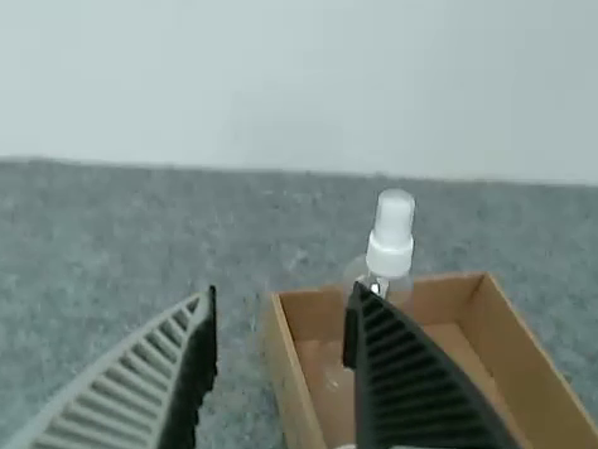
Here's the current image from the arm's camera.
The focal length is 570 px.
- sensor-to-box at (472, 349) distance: 0.469 m
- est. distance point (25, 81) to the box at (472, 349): 0.478 m
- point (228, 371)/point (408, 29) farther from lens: point (408, 29)
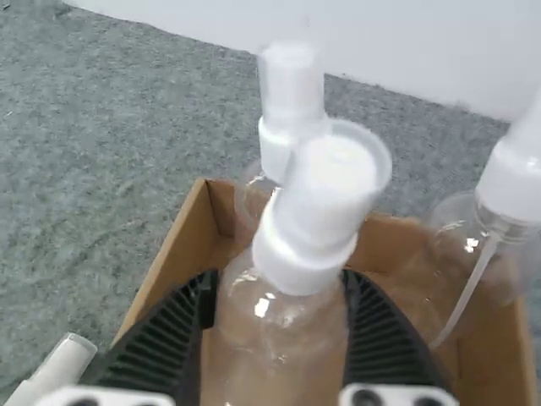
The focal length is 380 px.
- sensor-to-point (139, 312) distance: 0.151 m
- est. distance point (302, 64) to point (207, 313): 0.074 m
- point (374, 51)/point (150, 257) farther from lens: point (374, 51)
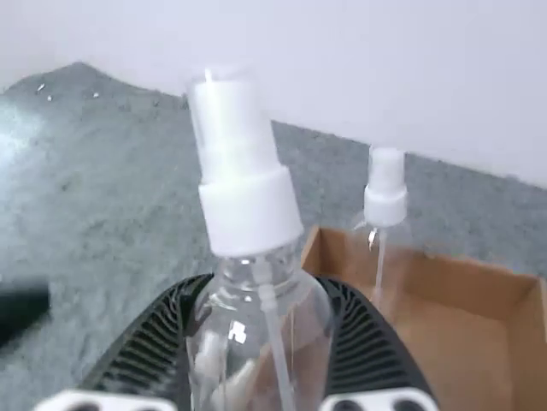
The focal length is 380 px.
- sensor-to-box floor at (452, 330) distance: 0.357 m
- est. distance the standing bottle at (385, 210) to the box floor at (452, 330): 0.169 m
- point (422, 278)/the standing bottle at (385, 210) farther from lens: point (422, 278)
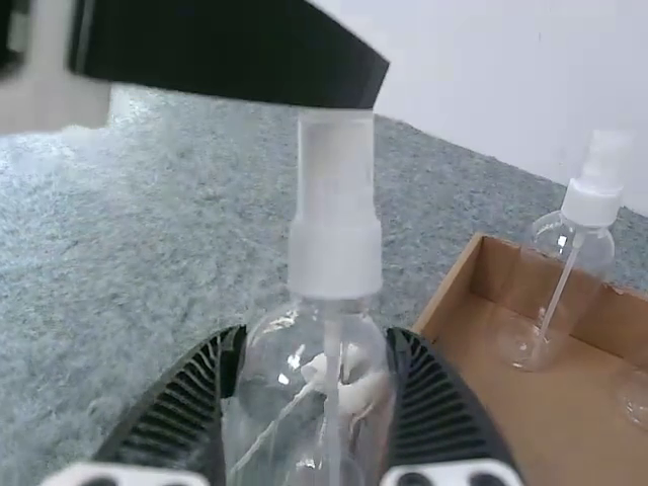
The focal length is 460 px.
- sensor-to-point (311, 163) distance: 0.113 m
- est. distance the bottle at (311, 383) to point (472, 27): 0.502 m
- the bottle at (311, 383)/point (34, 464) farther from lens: point (34, 464)
